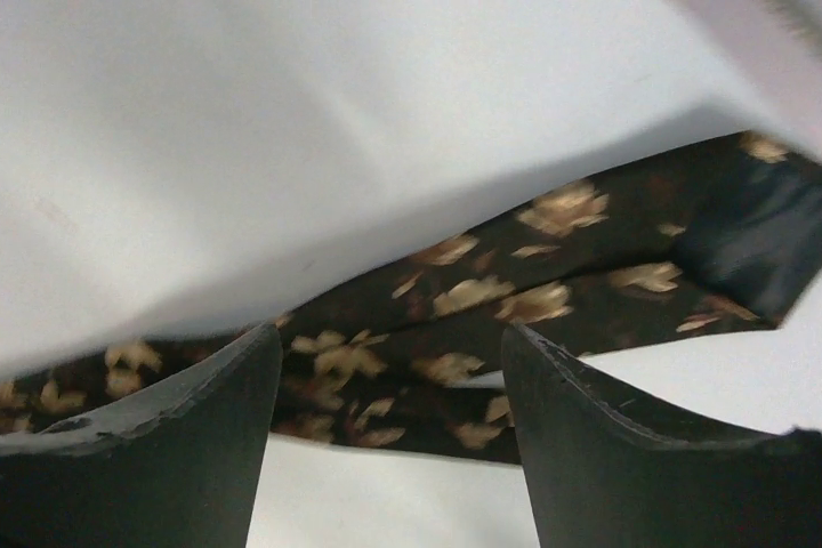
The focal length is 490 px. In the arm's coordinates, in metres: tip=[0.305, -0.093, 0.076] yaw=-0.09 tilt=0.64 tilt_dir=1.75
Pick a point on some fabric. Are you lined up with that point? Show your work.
Fabric: pixel (674, 250)
Going straight down, the gripper lands at: (417, 281)
Offset right in the picture ≈ 0.098 m
Offset up in the picture ≈ 0.016 m
Picture right, in the arm's axes = (cos(yaw), sin(yaw)) = (cos(-0.09), sin(-0.09)) = (0.996, -0.090)
Picture up, in the arm's axes = (-sin(yaw), cos(yaw)) = (0.090, 0.996)
Move = offset right × picture right + offset up × picture up = 0.098 × (0.996, -0.090) + 0.016 × (0.090, 0.996) = (0.099, 0.007) m
Goal = tip + move = (0.305, -0.093) + (0.099, 0.007) = (0.404, -0.086) m
Distance to move = √(0.099² + 0.007²) = 0.099 m
Lined up (within 0.02 m)? 0.099 ≥ 0.02, so no
